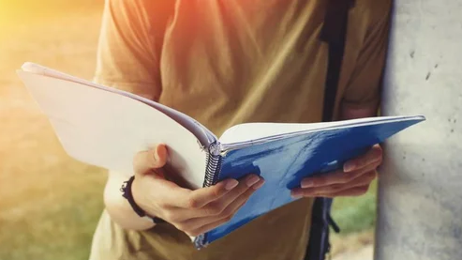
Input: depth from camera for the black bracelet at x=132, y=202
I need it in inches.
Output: about 39.8 in
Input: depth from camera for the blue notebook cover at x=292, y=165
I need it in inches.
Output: about 36.4 in
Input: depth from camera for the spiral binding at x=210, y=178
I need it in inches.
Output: about 33.2 in
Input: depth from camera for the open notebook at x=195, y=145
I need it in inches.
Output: about 32.4 in
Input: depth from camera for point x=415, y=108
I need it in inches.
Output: about 38.0 in
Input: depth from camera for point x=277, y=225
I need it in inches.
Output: about 43.0 in
